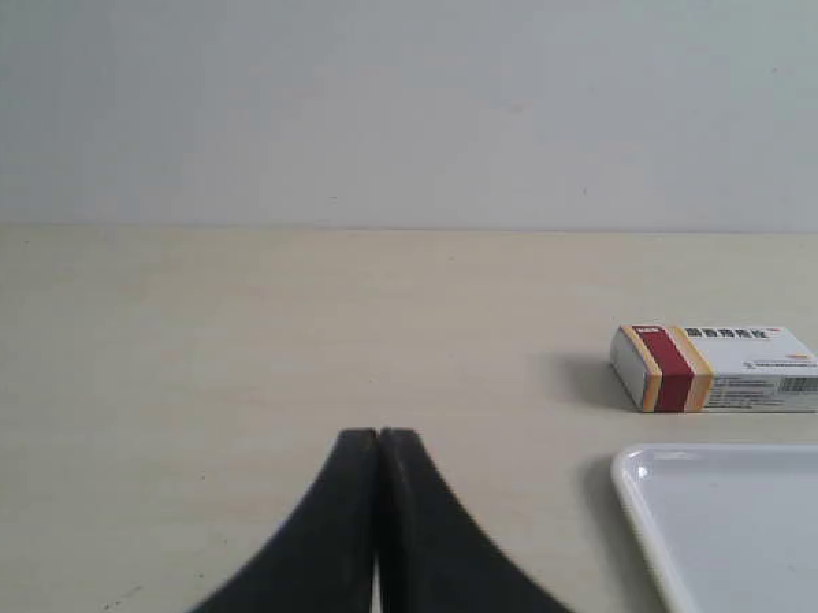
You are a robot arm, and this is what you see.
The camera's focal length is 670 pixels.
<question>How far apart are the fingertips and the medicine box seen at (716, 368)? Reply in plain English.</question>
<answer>Right now, the medicine box seen at (716, 368) is 38 centimetres from the gripper tips.</answer>
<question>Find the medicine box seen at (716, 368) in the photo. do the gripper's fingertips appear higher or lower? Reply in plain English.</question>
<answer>The gripper's fingertips are lower in the photo.</answer>
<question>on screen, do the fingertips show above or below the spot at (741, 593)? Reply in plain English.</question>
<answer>In the picture, the fingertips are above the spot at (741, 593).</answer>
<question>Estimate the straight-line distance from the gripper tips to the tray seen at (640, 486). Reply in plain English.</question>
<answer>The gap from the gripper tips to the tray seen at (640, 486) is around 31 centimetres.</answer>
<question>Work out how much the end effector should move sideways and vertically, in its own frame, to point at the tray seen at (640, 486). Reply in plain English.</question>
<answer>Aligning the claw with the tray seen at (640, 486) in the gripper frame takes 15 centimetres to the right and 16 centimetres down.</answer>
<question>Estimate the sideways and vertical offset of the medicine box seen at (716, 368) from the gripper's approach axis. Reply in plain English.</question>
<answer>The alignment correction needed for the medicine box seen at (716, 368) in the gripper's frame is 21 centimetres to the right and 12 centimetres down.</answer>
